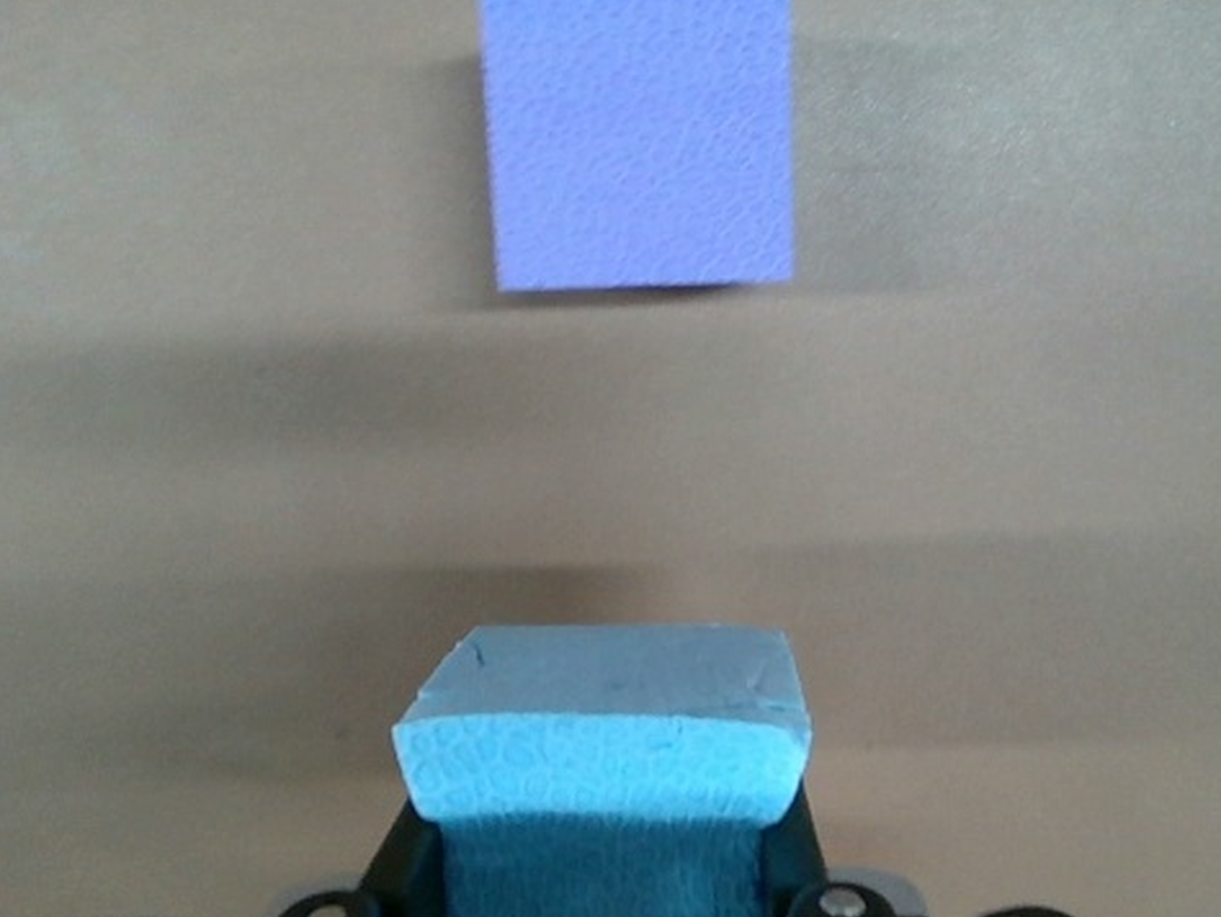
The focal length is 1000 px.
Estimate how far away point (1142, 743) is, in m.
0.281
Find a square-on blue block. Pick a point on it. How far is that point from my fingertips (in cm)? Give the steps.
Where the fingertips would meet: pixel (610, 828), depth: about 16.4 cm
Square-on blue block: pixel (637, 86), depth: about 18.4 cm
Forward = object depth - fingertip depth = 18.4 - 16.4 = 2.0 cm
Right of the fingertips: about 0.4 cm
Down from the fingertips: about -13.0 cm
Total distance = sqrt(forward^2 + right^2 + down^2) = sqrt(2.0^2 + 0.4^2 + (-13.0)^2) = 13.2 cm
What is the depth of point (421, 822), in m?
0.142
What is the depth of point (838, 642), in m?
0.274
